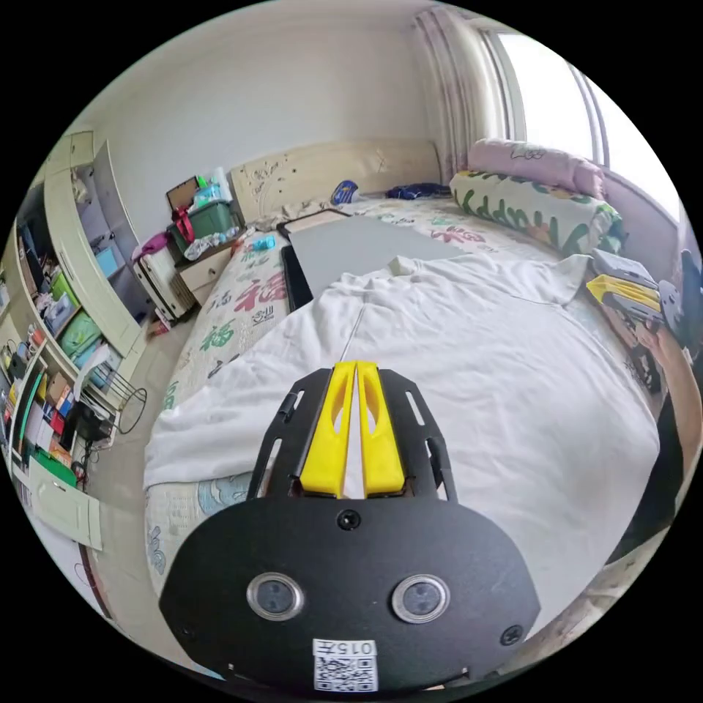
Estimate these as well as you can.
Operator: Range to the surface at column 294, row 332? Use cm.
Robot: 49.1
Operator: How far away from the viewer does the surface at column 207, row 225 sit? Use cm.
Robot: 157.3
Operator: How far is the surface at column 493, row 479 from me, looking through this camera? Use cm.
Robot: 21.8
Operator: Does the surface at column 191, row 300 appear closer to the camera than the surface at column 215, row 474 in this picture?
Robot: No
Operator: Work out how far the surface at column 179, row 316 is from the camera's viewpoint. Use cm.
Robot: 200.1
